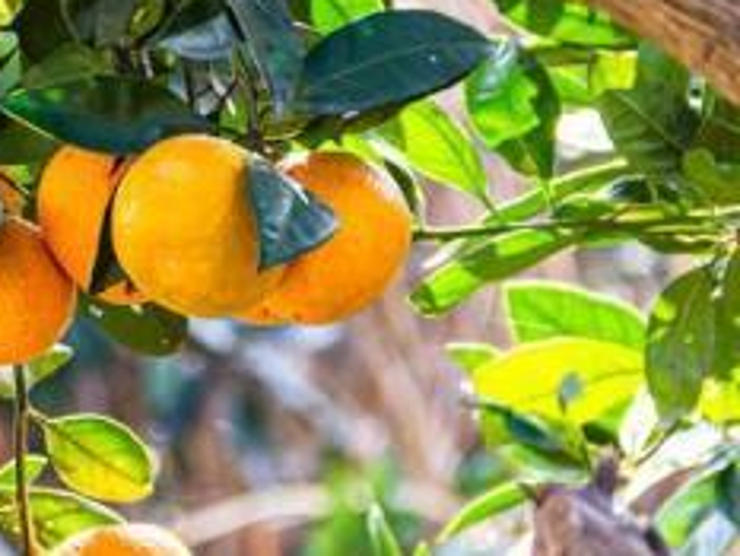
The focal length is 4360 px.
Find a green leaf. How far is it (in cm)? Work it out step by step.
Position in the image: (103, 112)
Endpoints: (1, 106), (208, 125)
Span in the image = sqrt((208 - 1)^2 + (125 - 106)^2) = 208 px
True span: about 8.0 cm
Distance = focal length * true span / span in the image = 4360 * 8.0 / 208 = 167.7 cm
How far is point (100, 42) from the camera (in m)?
1.68
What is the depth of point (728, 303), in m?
2.03
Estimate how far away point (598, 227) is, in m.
2.02
